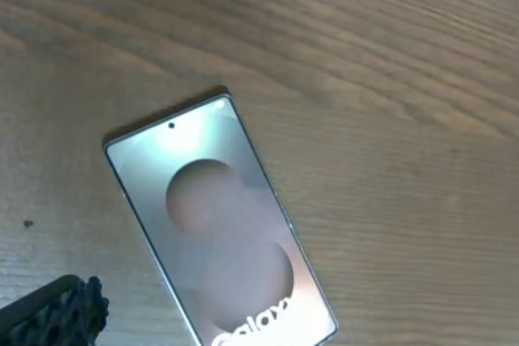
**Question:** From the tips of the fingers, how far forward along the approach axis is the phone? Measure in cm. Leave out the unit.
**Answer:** 16.8

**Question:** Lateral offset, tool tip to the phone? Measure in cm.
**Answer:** 6.5 to the left

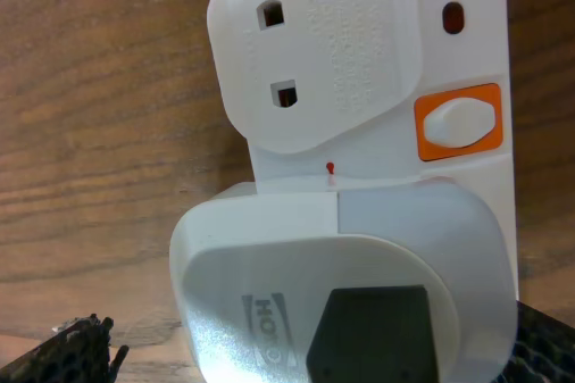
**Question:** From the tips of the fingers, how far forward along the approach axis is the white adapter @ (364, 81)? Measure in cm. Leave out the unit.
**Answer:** 1.7

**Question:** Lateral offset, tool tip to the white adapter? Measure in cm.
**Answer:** 2.0 to the right

